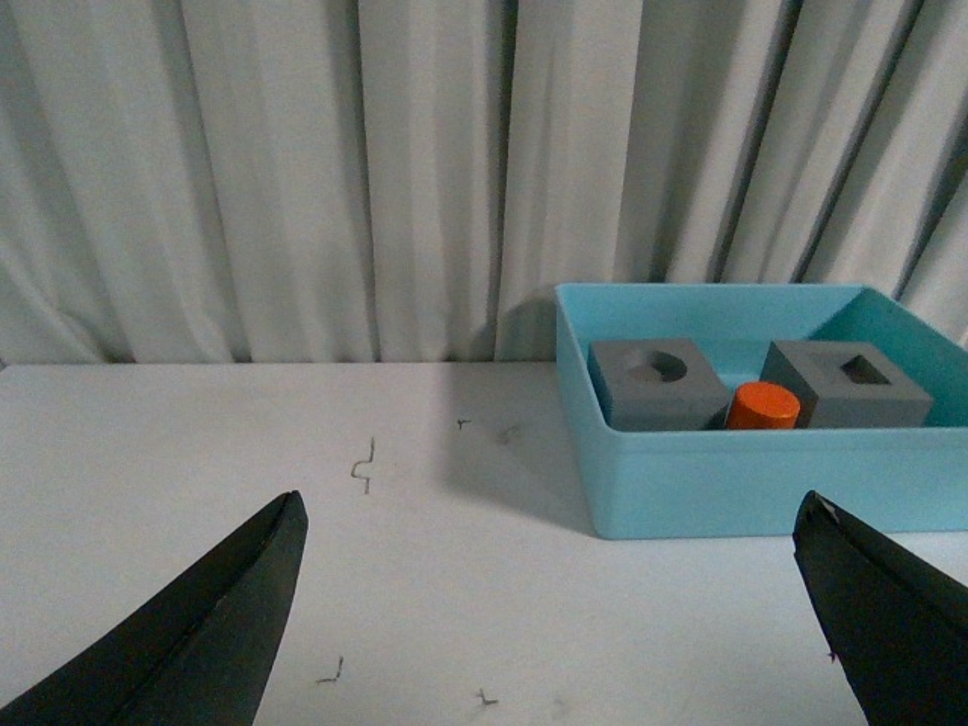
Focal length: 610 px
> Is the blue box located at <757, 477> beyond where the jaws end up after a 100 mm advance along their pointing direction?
Yep
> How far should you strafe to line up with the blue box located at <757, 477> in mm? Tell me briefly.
Just about 175 mm to the right.
